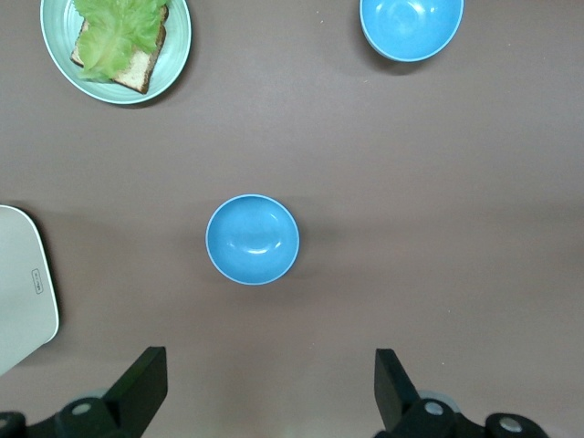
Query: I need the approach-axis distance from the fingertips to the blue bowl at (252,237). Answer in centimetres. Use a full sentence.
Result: The forward distance from the fingertips along the gripper's axis to the blue bowl at (252,237) is 38.7 centimetres.
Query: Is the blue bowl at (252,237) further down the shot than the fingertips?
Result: No.
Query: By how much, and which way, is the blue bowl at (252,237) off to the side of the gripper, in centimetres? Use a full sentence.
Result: The side offset from the fingertips to the blue bowl at (252,237) works out to 5.6 centimetres to the left.
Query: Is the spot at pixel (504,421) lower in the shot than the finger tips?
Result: Yes.
